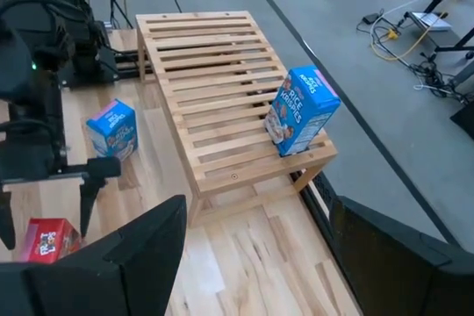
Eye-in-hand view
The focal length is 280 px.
- Placing a thin print of this photo face up on a lightbox and looking down, which side would the red box at pixel x=53, y=240 appear on: right or left? Format: JSON
- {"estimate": "left"}
- Suppose someone pokes the red box at pixel x=53, y=240 so it slides right in the picture; does it go toward the centre or away from the centre of the frame? Format: JSON
- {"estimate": "toward the centre"}
